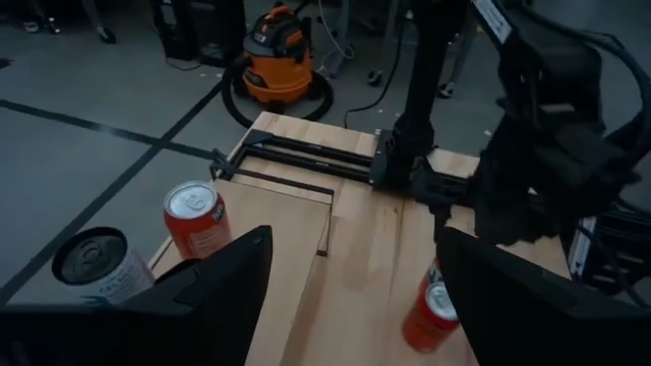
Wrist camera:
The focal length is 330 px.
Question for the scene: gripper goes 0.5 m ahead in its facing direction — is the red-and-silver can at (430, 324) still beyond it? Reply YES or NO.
NO

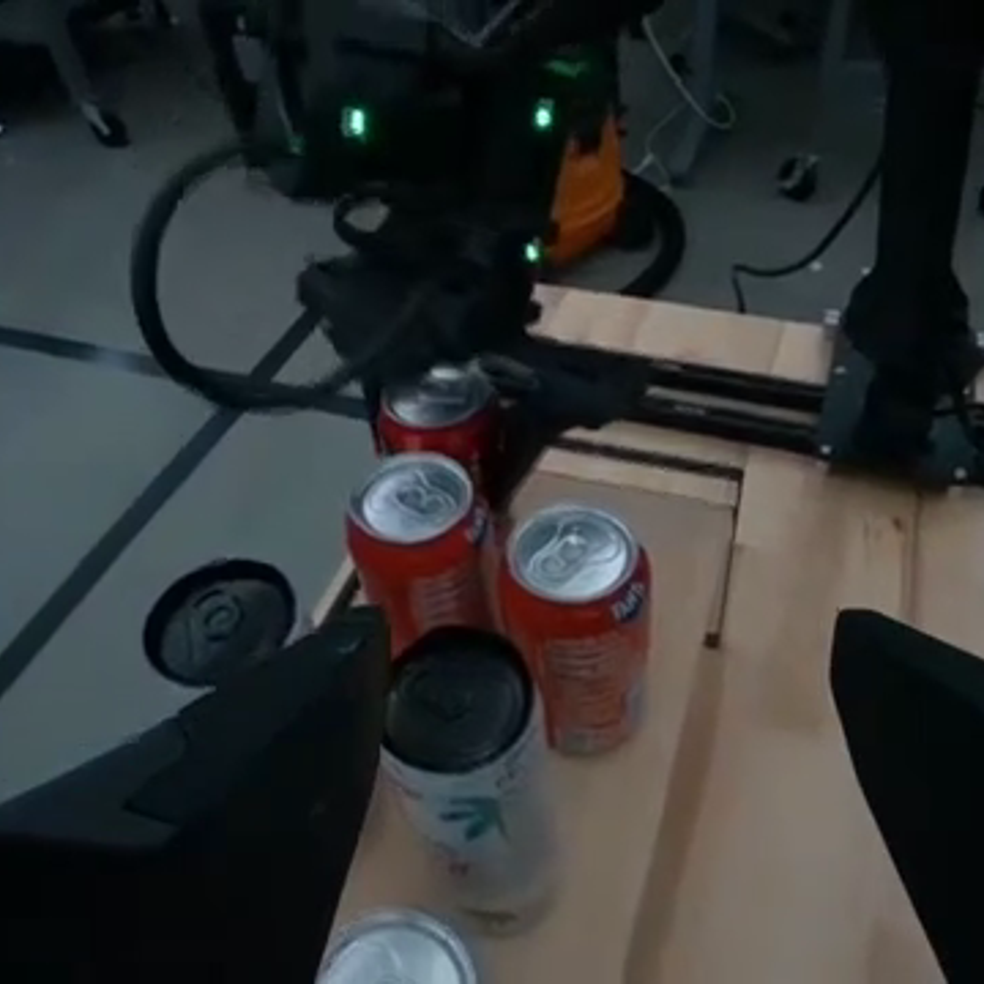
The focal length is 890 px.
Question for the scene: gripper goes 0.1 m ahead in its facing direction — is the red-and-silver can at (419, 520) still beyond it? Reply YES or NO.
YES

